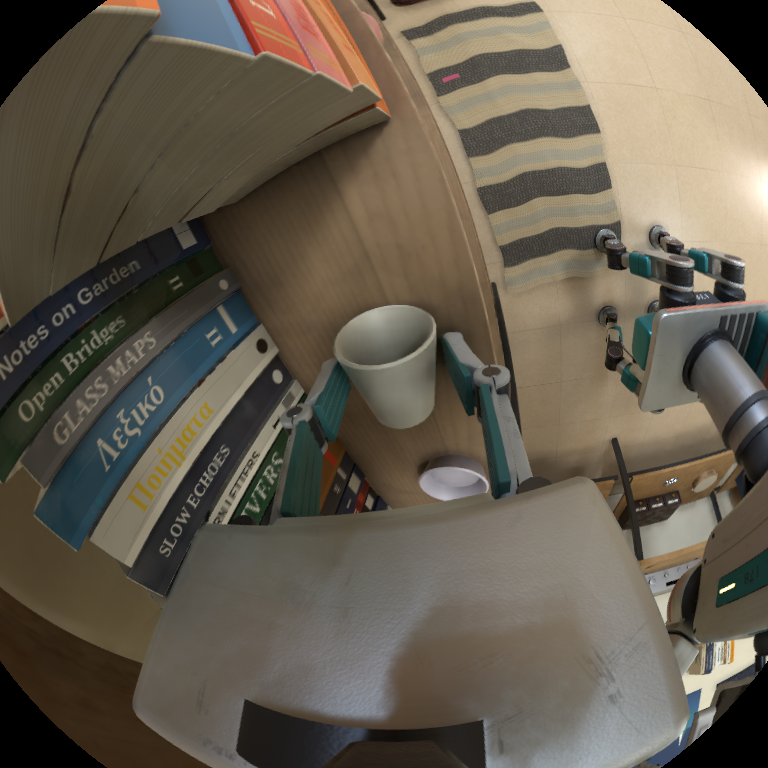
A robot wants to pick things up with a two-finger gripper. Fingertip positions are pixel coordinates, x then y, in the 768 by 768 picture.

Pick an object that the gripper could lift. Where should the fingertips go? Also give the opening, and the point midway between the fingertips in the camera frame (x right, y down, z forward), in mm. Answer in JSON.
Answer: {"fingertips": [[337, 372], [460, 366]], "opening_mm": 81, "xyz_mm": [7, -9, 176]}

